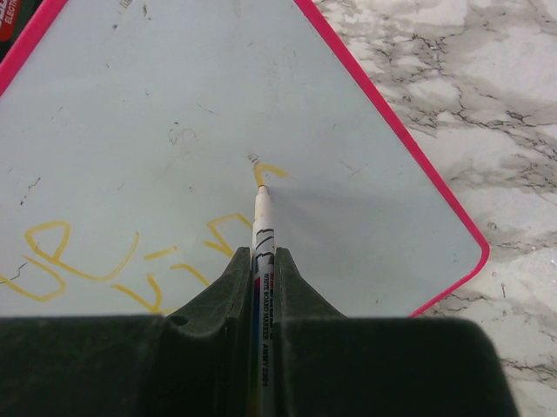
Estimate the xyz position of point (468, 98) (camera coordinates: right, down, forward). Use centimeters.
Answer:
(16.4, -9.8, 29.6)

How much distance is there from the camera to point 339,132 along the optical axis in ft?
0.567

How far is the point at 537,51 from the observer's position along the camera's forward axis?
27.8cm

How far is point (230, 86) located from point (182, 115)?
2.6cm

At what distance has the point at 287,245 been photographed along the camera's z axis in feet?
0.678

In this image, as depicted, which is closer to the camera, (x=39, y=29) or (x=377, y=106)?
(x=39, y=29)

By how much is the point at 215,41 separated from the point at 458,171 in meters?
0.238

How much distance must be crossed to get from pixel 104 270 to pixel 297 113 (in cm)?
13.9

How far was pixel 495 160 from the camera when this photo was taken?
282 millimetres

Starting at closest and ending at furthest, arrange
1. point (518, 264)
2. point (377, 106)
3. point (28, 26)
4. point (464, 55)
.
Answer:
1. point (28, 26)
2. point (377, 106)
3. point (518, 264)
4. point (464, 55)

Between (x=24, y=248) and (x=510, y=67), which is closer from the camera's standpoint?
(x=24, y=248)

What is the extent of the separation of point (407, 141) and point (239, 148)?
0.090m

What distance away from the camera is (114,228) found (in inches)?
7.09

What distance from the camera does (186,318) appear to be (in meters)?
0.074

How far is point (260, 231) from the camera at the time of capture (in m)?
0.153

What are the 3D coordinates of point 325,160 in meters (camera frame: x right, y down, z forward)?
(0.024, -0.026, 0.180)

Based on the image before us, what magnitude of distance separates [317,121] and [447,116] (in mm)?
191

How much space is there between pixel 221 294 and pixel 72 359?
6.1 cm

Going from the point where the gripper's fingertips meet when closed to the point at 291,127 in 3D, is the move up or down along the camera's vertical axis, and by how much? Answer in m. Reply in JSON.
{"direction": "up", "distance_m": 0.060}

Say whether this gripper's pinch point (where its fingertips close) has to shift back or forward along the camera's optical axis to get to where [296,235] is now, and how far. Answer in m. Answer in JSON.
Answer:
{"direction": "forward", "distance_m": 0.055}

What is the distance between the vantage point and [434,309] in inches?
11.40

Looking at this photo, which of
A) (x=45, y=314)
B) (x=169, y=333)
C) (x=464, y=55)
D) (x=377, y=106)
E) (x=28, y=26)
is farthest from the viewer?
(x=464, y=55)

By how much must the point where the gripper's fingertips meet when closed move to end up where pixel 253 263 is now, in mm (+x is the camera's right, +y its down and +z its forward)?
(-4, -1, -28)

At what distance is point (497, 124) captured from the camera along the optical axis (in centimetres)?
28.5

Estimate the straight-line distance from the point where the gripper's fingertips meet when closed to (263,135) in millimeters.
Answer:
59

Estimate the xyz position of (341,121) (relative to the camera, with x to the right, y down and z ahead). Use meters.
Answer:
(0.030, -0.044, 0.170)

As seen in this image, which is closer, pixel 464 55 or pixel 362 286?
pixel 362 286
